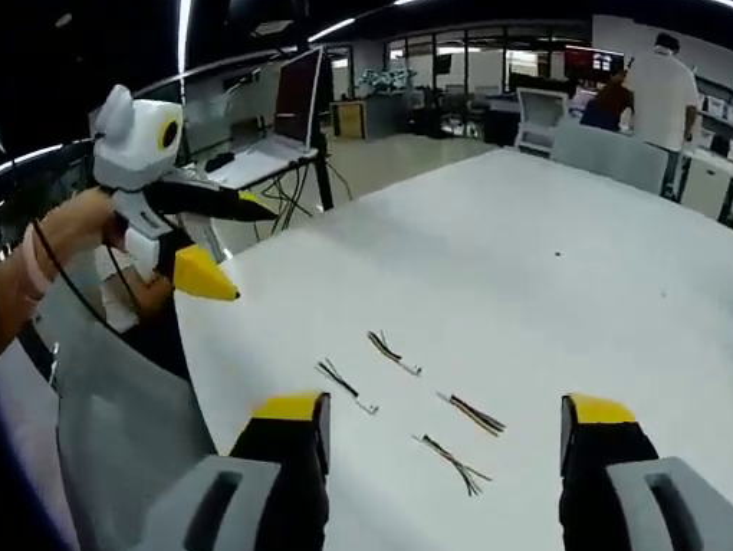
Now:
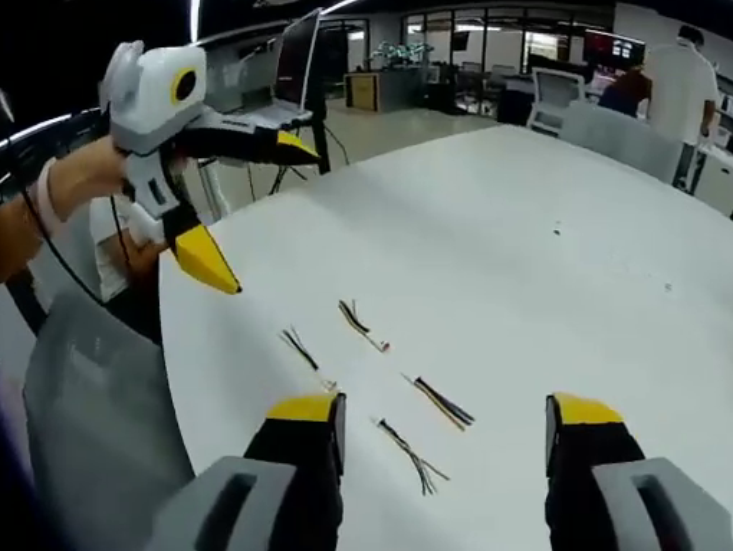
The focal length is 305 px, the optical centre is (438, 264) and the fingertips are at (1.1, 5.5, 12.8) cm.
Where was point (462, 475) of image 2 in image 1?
[501, 477]
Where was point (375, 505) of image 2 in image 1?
[424, 510]
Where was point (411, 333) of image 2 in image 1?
[439, 355]
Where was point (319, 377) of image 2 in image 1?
[360, 403]
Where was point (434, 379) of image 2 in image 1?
[465, 394]
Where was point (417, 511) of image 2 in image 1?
[463, 512]
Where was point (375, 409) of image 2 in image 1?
[417, 426]
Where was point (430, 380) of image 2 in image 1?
[462, 396]
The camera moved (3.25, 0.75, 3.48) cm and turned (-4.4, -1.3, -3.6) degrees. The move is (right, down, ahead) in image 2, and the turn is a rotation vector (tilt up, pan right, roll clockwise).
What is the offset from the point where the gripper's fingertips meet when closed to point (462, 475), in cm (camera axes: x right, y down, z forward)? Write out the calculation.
In image 1: (501, 477)
Lens distortion: too large to triangulate
Estimated depth ≈ 20.7 cm
Right of the camera ≈ 1.9 cm
Down from the camera ≈ 17.4 cm
From the fingertips = (right, down, depth) - fingertips = (1.9, 17.4, 20.7) - (1.1, 5.5, 12.8) = (0.8, 11.9, 7.9) cm
Between the fingers? no
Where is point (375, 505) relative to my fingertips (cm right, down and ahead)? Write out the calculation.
In image 1: (424, 510)
Lens distortion: too large to triangulate
Estimated depth ≈ 18.3 cm
Right of the camera ≈ -5.0 cm
Down from the camera ≈ 19.3 cm
From the fingertips = (right, down, depth) - fingertips = (-5.0, 19.3, 18.3) - (1.1, 5.5, 12.8) = (-6.1, 13.8, 5.5) cm
Between the fingers? no
